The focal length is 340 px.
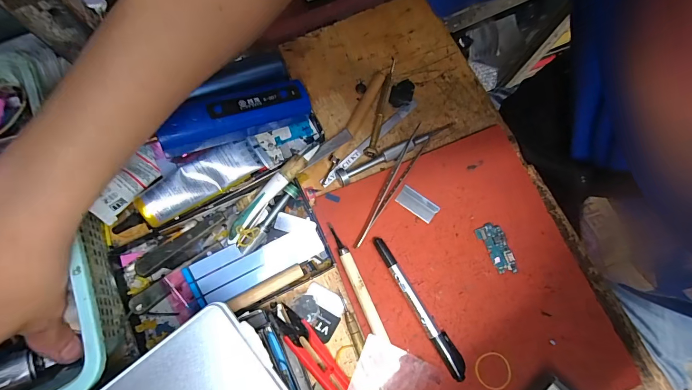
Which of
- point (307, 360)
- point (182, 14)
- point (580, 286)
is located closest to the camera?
point (182, 14)

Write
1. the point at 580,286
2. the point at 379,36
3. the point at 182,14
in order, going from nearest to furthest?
the point at 182,14
the point at 580,286
the point at 379,36

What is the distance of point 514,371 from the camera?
0.926ft

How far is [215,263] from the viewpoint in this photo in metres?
0.284

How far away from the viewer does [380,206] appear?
1.003 ft

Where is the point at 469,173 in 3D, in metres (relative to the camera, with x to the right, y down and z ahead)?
(0.117, -0.020, 0.322)

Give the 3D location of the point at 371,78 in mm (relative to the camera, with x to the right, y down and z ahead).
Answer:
(27, -120, 349)

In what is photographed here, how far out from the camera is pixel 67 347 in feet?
0.836

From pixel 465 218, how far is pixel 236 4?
0.248m

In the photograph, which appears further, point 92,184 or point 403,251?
point 403,251

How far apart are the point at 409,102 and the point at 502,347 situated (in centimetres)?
23.8

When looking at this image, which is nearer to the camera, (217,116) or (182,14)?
(182,14)

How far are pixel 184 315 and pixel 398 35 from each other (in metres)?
0.338

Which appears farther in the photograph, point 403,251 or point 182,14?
point 403,251

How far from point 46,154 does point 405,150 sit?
259 millimetres

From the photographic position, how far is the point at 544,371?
282mm

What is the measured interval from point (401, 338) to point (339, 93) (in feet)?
0.780

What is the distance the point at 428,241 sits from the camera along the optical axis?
12.12 inches

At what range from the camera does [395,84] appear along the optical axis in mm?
348

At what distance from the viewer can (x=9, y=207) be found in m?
0.179

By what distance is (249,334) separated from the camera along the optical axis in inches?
8.92

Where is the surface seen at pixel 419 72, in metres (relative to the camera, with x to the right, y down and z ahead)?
(0.076, -0.126, 0.351)

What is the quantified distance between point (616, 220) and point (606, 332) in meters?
0.097
